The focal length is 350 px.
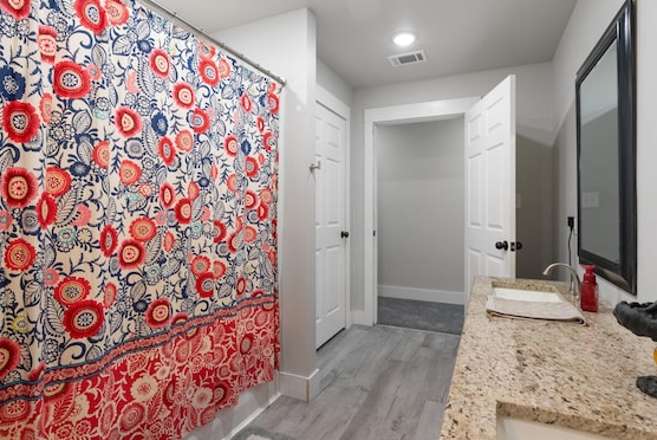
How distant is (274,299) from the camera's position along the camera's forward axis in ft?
6.88

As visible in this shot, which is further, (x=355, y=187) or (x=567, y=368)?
(x=355, y=187)

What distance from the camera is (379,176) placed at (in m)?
4.50

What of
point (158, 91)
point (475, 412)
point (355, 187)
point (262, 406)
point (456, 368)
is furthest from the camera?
point (355, 187)

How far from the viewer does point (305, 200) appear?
6.95 feet

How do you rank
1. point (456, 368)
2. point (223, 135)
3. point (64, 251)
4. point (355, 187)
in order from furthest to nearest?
1. point (355, 187)
2. point (223, 135)
3. point (64, 251)
4. point (456, 368)

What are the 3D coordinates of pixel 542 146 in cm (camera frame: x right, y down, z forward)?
(172, -59, 273)

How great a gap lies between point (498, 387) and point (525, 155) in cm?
260

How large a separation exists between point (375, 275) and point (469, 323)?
2324 millimetres

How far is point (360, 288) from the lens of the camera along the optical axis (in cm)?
346

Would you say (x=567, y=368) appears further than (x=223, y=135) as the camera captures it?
No

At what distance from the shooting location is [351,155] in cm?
343

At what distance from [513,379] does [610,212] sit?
0.98 meters

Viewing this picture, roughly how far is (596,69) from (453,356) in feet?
6.99

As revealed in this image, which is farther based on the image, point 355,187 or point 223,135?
point 355,187

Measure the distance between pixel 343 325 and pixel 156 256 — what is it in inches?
90.3

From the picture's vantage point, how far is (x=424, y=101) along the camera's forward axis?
3.15 m

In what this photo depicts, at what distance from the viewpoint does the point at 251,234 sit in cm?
187

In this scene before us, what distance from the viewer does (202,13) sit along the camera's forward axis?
7.09 feet

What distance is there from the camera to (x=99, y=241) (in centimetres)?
113

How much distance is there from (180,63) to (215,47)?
288 millimetres

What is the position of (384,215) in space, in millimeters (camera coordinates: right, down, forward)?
(732, -56, 4489)

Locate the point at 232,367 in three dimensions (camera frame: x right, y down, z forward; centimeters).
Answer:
(-48, 73, 175)
